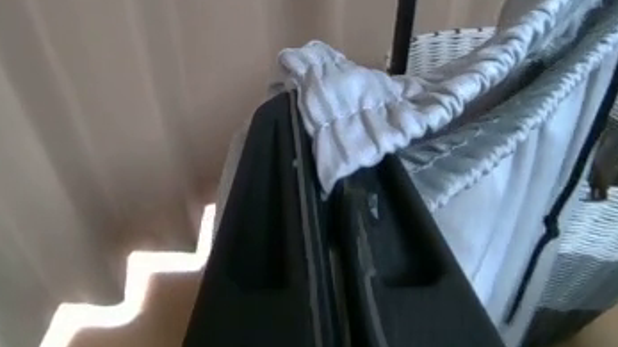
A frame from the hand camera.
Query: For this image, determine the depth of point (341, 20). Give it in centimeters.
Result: I'd say 106.6 centimeters.
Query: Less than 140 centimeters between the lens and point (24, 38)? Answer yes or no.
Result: yes
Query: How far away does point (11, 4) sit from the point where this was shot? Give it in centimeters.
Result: Its depth is about 64.9 centimeters.
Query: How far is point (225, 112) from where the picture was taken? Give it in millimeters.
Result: Point (225, 112) sits about 1006 millimeters away.
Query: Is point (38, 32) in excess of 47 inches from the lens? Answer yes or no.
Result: no
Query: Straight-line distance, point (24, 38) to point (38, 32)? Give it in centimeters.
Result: About 2.2 centimeters.
